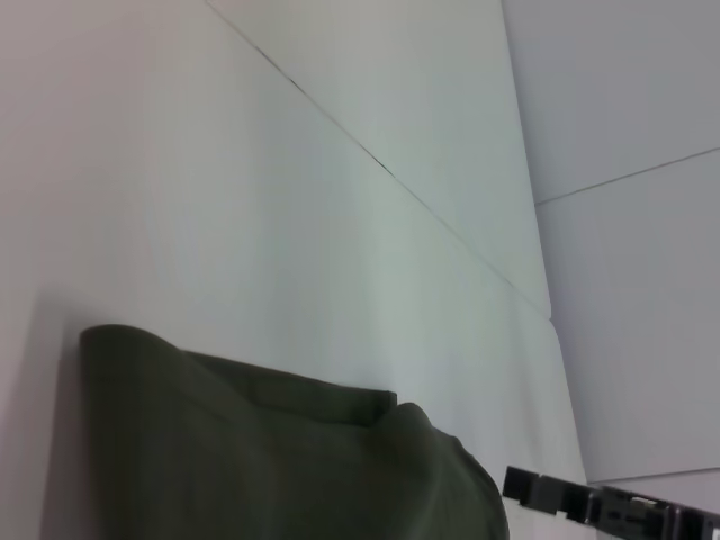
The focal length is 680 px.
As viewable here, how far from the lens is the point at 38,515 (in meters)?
0.205

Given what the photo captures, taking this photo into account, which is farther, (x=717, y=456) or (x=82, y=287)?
(x=717, y=456)

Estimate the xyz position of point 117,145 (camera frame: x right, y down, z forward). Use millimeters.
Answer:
(-93, -51, 273)

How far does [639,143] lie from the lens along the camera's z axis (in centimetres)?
91.0

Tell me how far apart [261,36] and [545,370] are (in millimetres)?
525

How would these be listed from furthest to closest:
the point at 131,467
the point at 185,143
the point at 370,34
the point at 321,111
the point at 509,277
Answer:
the point at 509,277 > the point at 370,34 > the point at 321,111 > the point at 185,143 > the point at 131,467

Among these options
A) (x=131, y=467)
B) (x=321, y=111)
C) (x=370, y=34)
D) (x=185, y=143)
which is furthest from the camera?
(x=370, y=34)

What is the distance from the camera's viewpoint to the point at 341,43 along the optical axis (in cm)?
49.7

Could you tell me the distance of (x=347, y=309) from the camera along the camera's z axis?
1.320 ft

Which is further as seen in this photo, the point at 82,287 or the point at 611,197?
the point at 611,197

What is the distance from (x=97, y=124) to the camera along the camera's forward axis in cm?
26.7

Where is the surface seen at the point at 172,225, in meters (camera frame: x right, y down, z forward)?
(-0.075, -0.020, 0.289)

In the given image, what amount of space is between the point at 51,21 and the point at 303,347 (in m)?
0.183

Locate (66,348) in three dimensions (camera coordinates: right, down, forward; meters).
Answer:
(-0.094, 0.025, 0.228)

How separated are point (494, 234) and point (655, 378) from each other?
277mm

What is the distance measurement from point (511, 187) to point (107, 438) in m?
0.708

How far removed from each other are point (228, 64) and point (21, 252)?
0.175 metres

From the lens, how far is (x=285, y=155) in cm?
38.5

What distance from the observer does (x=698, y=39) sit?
2.963 feet

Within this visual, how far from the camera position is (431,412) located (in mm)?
471

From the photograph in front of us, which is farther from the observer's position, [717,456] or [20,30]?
[717,456]

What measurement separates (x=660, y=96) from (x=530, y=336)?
0.401 m

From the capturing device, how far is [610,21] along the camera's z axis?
0.977m
